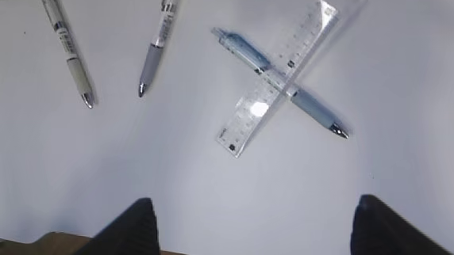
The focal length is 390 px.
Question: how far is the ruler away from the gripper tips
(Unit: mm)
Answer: 207mm

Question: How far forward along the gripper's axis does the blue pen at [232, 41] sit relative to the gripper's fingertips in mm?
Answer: 234mm

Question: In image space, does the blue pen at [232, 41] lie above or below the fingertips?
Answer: above

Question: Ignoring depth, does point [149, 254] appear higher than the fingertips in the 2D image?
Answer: no

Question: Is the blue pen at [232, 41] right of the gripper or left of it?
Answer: left

